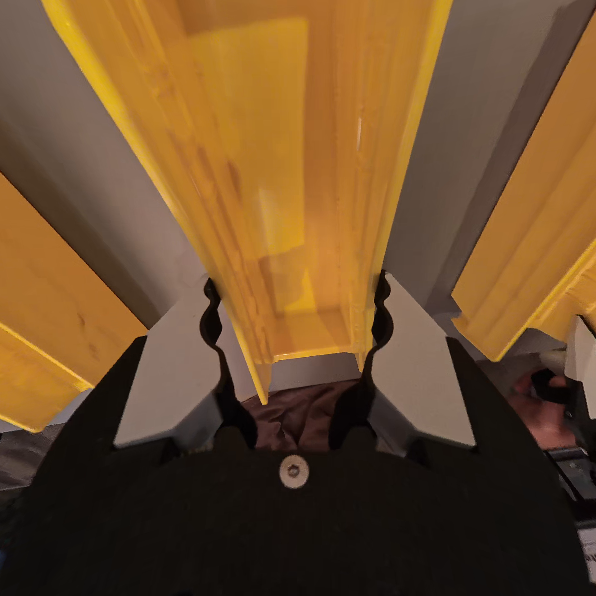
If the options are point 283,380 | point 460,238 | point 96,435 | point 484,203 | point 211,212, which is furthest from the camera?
point 283,380

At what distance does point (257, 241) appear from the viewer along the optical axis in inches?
8.59

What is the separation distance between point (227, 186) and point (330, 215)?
0.281 ft

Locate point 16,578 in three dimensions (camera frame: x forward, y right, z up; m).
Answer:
(0.040, -0.045, -0.045)

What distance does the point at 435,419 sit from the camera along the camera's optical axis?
0.063 meters

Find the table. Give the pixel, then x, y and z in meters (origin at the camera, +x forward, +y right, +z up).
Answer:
(80, 145), at (0.189, -0.164, 0.116)

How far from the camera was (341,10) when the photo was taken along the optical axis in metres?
0.125

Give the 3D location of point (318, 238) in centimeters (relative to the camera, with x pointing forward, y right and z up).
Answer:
(22.1, 1.8, 5.3)

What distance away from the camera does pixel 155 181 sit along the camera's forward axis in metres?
0.090

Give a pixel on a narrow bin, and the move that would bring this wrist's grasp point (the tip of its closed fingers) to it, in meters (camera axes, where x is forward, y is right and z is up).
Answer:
(258, 161), offset (0.028, -0.029, 0.084)

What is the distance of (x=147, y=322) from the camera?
30.9 cm

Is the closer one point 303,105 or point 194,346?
point 194,346

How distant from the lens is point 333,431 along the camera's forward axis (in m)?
0.514

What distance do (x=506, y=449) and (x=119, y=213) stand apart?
11.34 inches

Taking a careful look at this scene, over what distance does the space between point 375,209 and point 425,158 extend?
0.149 m

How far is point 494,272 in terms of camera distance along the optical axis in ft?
0.805

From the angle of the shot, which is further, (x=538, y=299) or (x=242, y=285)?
(x=538, y=299)

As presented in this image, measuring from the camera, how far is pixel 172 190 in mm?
94

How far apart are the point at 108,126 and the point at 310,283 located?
0.656 ft
